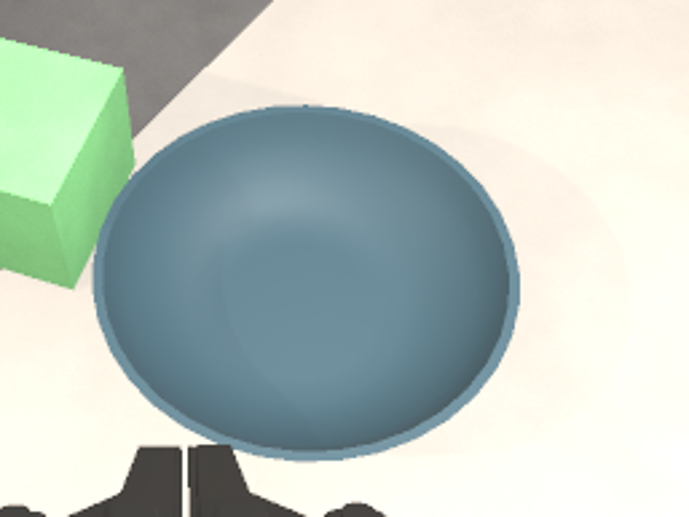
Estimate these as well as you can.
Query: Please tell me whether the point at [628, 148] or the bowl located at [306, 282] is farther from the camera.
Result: The point at [628, 148] is further away.
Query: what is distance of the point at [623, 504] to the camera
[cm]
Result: The point at [623, 504] sits about 28.5 cm away.
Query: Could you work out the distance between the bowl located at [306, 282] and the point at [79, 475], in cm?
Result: Close to 9.5 cm.
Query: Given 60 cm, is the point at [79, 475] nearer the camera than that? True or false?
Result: True.
